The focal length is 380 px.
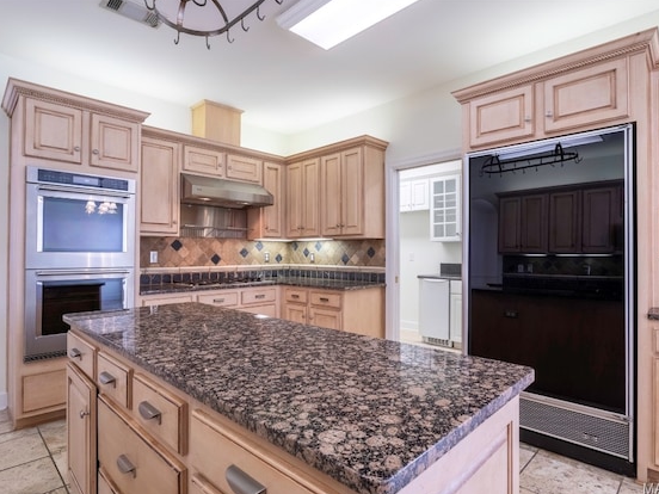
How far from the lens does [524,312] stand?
2428mm

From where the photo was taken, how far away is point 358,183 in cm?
388

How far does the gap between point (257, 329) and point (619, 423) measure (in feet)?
6.85

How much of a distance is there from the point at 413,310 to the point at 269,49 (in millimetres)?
4255

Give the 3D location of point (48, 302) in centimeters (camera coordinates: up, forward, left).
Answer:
(-41, 279, 205)

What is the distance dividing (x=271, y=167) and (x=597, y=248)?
345 centimetres

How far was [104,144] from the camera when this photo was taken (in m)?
3.07

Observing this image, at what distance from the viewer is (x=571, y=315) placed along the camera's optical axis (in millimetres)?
2232

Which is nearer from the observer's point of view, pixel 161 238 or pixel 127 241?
pixel 127 241

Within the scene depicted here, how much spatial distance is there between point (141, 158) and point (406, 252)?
4028mm

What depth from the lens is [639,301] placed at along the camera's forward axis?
2.00 metres

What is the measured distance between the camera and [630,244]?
203 cm

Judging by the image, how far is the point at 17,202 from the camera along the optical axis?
2702mm

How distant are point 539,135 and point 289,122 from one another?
10.2 ft

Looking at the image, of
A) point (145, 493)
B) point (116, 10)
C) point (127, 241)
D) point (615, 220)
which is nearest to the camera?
point (145, 493)

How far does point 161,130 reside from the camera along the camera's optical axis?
3627 millimetres

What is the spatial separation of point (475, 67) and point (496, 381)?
10.2ft

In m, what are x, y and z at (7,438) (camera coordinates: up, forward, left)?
(-1.31, 2.61, 2.19)

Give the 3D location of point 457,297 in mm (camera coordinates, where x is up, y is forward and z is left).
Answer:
(-642, 4714, -1626)

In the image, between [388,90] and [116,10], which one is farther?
[388,90]

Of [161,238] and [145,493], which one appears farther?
[161,238]

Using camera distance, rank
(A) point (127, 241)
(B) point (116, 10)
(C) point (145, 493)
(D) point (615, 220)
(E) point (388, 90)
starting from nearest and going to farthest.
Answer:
(C) point (145, 493) < (D) point (615, 220) < (B) point (116, 10) < (A) point (127, 241) < (E) point (388, 90)

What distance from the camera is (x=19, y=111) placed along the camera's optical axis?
8.96ft
